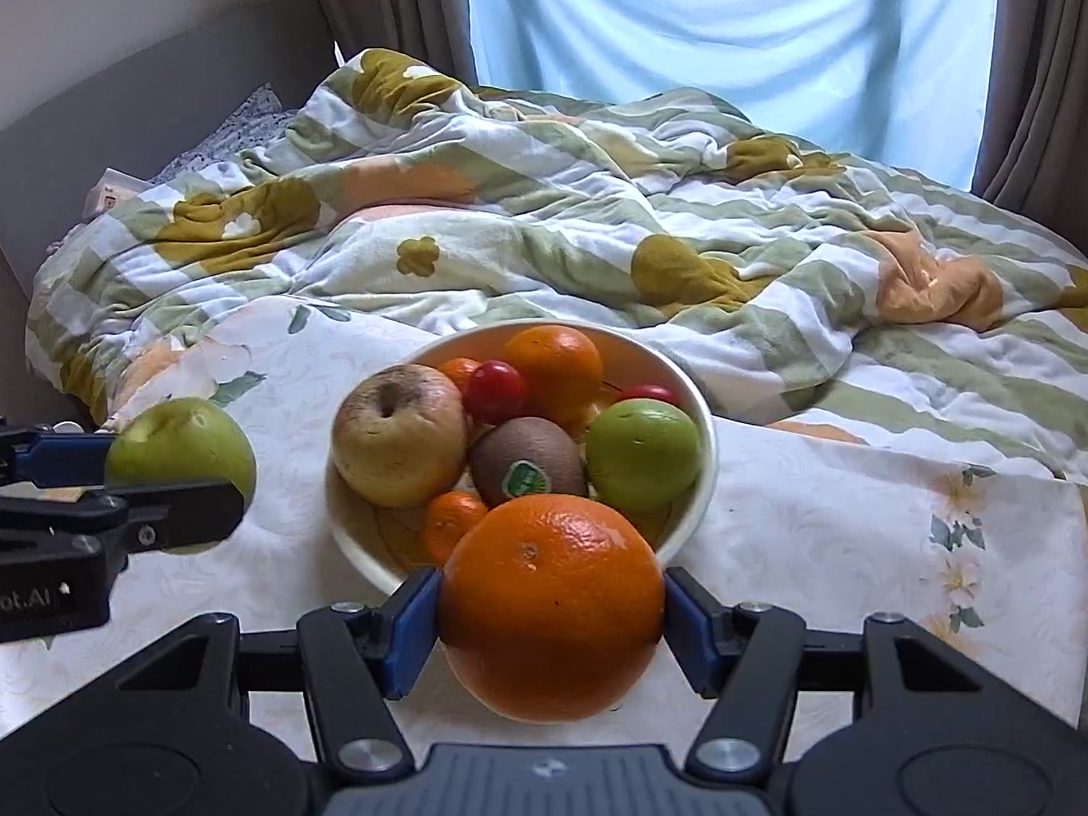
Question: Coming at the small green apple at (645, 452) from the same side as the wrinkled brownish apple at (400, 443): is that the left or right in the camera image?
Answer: left

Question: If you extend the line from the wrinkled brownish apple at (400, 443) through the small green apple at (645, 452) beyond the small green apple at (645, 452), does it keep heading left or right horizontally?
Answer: right

